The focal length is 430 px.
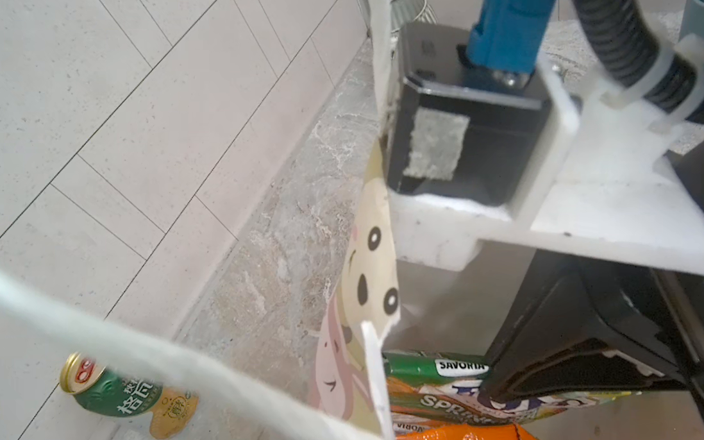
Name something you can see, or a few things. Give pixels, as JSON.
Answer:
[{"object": "white cord handle", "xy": [65, 325]}]

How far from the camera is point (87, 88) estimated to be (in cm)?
47.6

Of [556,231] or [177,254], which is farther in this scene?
[177,254]

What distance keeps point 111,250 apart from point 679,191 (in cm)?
52.9

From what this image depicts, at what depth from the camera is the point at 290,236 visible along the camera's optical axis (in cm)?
56.9

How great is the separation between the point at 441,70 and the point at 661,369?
0.100 meters

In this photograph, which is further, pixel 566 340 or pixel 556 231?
pixel 566 340

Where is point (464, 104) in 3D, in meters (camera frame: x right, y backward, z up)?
(0.022, -0.086, 0.021)

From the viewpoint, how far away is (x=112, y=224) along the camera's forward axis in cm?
50.2

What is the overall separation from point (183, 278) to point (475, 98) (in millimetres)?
549

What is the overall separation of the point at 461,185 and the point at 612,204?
0.041m

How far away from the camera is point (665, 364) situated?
0.107 m

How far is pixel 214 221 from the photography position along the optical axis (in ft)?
1.980

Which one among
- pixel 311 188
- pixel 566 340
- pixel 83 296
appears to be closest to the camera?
pixel 566 340

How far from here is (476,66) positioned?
0.301ft

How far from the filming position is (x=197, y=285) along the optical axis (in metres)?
0.590

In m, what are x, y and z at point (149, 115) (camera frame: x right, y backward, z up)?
(-0.226, -0.528, 0.106)

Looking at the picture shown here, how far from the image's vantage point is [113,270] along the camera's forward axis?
0.503m
